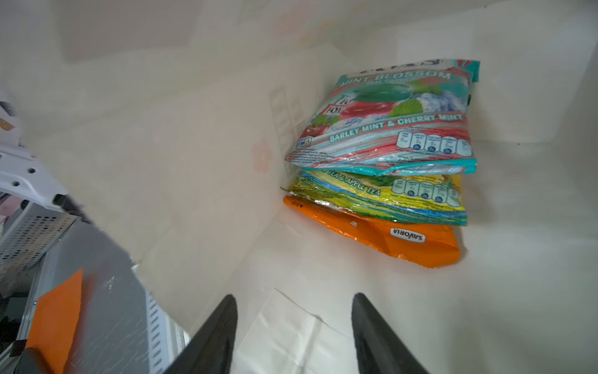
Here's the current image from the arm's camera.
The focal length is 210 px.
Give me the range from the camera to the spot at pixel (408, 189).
It's about 6.1 in away.
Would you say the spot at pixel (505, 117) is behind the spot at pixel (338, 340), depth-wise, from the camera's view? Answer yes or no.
Yes.
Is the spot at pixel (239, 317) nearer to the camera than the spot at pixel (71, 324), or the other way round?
That would be the spot at pixel (239, 317).
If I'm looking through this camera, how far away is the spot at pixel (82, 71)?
2.6 in from the camera.
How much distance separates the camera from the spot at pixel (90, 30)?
Estimated at 2.4 in.
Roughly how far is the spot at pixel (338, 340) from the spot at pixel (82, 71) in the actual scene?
Looks like 7.1 in.
